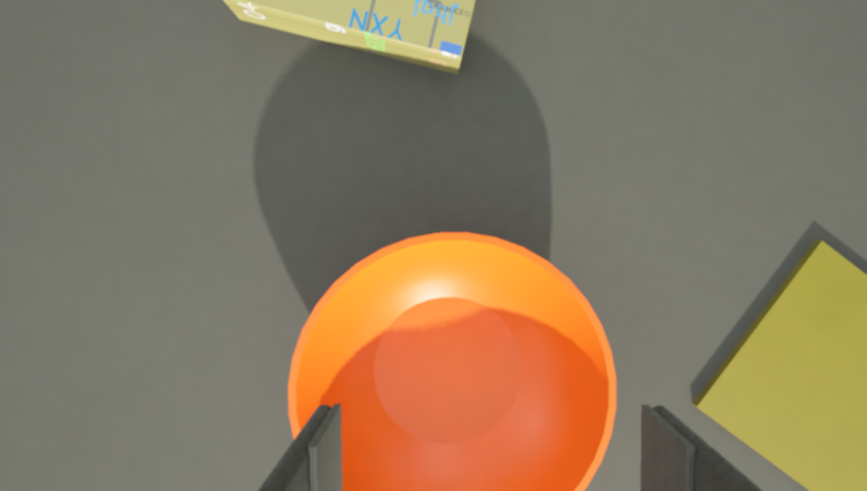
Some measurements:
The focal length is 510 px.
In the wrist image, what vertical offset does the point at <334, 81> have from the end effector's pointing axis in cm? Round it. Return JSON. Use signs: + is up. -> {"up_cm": 12}
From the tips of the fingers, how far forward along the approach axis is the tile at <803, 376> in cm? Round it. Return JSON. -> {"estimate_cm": 12}
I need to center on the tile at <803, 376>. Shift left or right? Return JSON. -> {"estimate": "right"}
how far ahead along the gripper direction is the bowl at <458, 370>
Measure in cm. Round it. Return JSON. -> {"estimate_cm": 11}
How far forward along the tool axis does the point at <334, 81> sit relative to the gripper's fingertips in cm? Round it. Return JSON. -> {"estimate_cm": 11}
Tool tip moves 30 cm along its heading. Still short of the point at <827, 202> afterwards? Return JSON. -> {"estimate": false}
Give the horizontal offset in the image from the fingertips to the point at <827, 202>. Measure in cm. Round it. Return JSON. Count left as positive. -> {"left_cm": -17}
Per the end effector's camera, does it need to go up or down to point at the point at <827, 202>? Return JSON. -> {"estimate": "up"}
